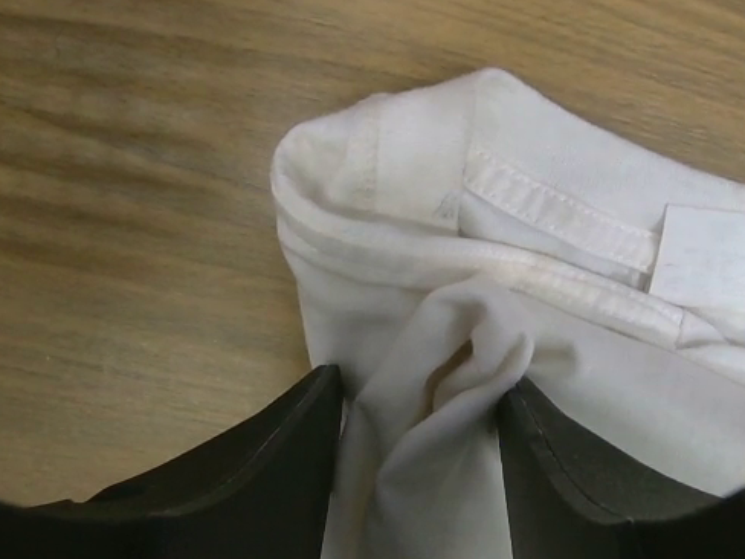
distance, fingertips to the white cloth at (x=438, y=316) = 1.9 cm.
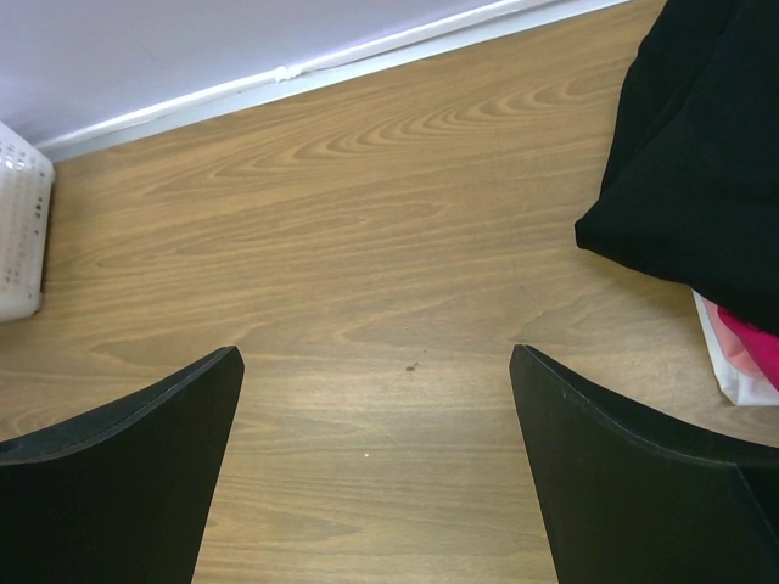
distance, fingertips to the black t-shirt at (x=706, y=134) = 21.3 cm.
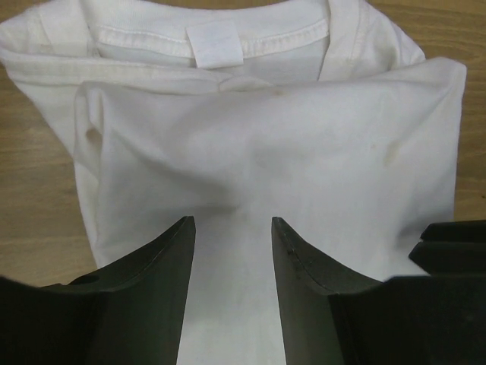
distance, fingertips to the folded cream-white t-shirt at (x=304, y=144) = 5.7 cm.
